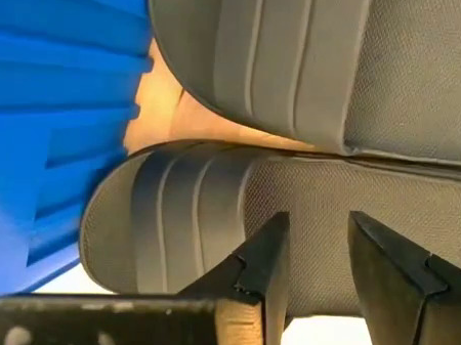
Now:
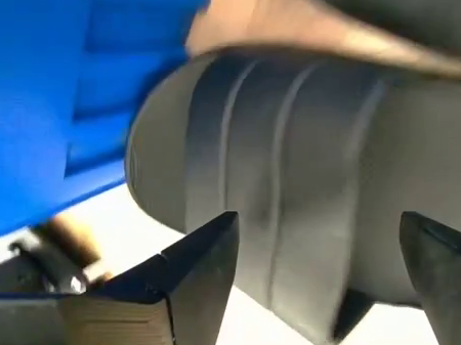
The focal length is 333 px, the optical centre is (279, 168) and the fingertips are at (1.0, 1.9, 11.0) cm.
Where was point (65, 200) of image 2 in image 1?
[24, 287]
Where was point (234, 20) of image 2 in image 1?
[159, 124]
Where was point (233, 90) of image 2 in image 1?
[163, 178]
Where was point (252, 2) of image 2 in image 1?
[171, 109]
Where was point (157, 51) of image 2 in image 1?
[99, 154]
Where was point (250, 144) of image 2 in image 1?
[179, 221]
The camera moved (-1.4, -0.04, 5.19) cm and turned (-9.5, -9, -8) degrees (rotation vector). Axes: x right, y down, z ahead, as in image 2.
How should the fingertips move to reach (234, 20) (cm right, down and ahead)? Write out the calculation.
Same point in image 1: (159, 124)
Lens distortion: small
Without the rotation = (159, 124) rotated by (9.5, 9, 8) degrees = (223, 56)
Parallax in y = 56 - 20 = 36 px
Pixels from centre = 56 - 168 = -112 px
Depth = (focal length * move down - pixels from centre * move ahead) / parallax = (333 * (-0.04) - (-112) * 5.19) / 36 = (-13.32 - (-581.28)) / 36 = 567.96 / 36 = 15.8 cm
Right of the camera = (x - centre x) * depth / focal length = (234 - 279) * 15.8 / 333 = -2.1 cm
Down from the camera = (y - centre y) * depth / focal length = (20 - 168) * 15.8 / 333 = -7.0 cm
Offset = (right, down, depth) - fingertips = (-2.1, -7.0, 15.8) - (1.0, 1.9, 11.0) = (-3.1, -8.9, 4.8) cm
Between the fingers? no
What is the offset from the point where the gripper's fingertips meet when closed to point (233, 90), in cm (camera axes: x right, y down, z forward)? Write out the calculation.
Same point in image 1: (163, 178)
Lens distortion: small
Without the rotation = (163, 178) rotated by (9.5, 9, 8) degrees = (222, 111)
Parallax in y = 111 - 90 = 21 px
Pixels from centre = 111 - 168 = -57 px
Depth = (focal length * move down - pixels from centre * move ahead) / parallax = (333 * (-0.04) - (-57) * 5.19) / 21 = (-13.32 - (-295.83)) / 21 = 282.51 / 21 = 13.5 cm
Right of the camera = (x - centre x) * depth / focal length = (233 - 279) * 13.5 / 333 = -1.9 cm
Down from the camera = (y - centre y) * depth / focal length = (90 - 168) * 13.5 / 333 = -3.2 cm
Offset = (right, down, depth) - fingertips = (-1.9, -3.2, 13.5) - (1.0, 1.9, 11.0) = (-2.9, -5.1, 2.5) cm
Between the fingers? no
